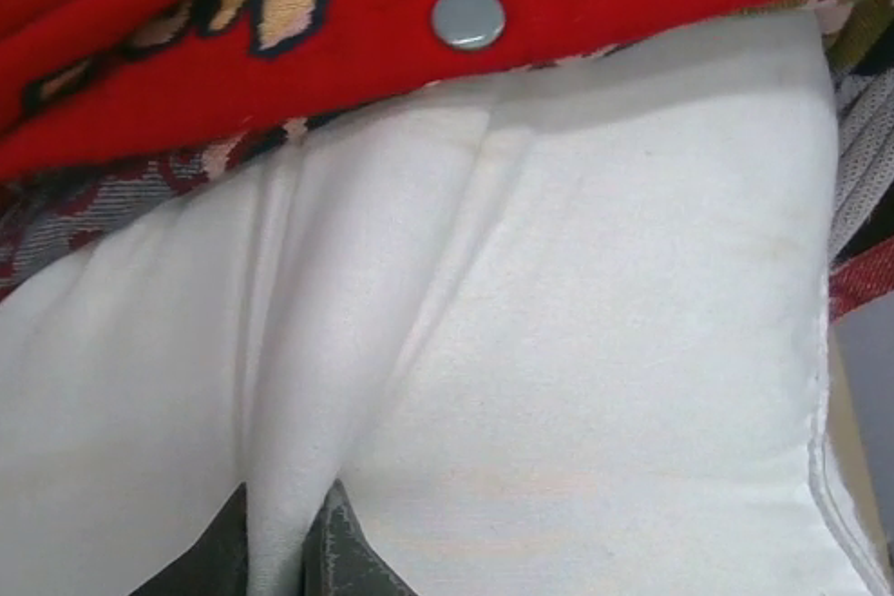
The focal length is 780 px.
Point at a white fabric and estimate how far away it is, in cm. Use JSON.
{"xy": [478, 308], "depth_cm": 16.4}
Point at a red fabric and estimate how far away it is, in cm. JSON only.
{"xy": [207, 78], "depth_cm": 14.9}
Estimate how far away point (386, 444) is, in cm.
15.3
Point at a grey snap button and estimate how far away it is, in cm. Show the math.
Pixel: (467, 9)
Endpoints: (431, 19), (504, 19)
Apparent size = 504 - 431 = 73 px
Actual size: about 1.4 cm
Distance = focal length * actual size / apparent size = 780 * 1.4 / 73 = 15.0 cm
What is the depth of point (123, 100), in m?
0.153
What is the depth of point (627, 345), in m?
0.174
